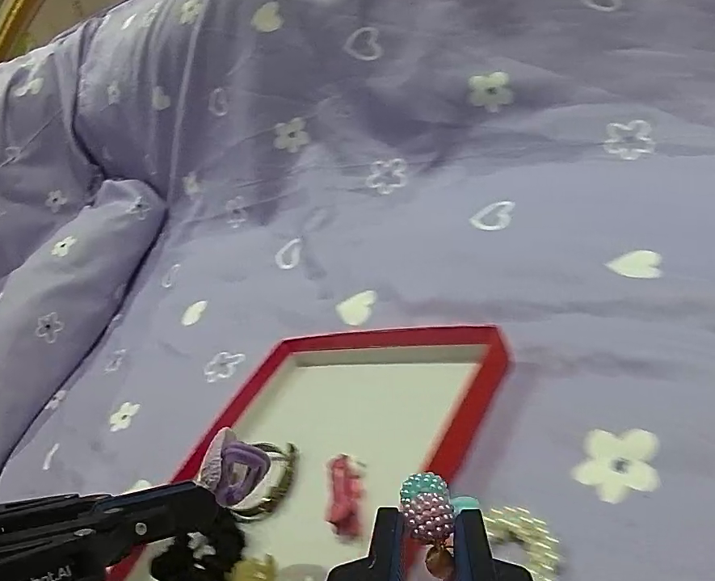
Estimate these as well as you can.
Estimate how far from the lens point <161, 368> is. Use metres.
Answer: about 0.539 metres
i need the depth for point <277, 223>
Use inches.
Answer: about 23.7 inches
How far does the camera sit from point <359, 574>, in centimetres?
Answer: about 8.2 centimetres
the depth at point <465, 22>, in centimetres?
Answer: about 44.8 centimetres
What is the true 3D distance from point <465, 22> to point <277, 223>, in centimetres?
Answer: about 31.6 centimetres
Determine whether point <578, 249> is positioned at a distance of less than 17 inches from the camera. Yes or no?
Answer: yes
